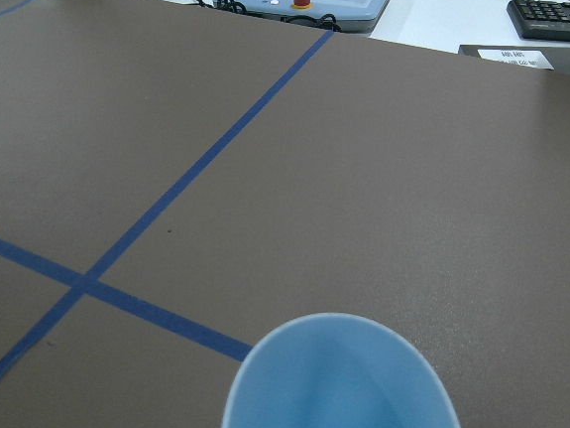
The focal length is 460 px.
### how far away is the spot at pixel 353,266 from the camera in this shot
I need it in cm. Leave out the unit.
28.2

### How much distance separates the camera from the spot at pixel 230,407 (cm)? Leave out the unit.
12.3

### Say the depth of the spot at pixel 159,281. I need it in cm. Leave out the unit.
27.7

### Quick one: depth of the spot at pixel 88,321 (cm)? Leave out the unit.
25.8

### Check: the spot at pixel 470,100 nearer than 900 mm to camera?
yes

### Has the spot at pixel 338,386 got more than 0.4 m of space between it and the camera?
no

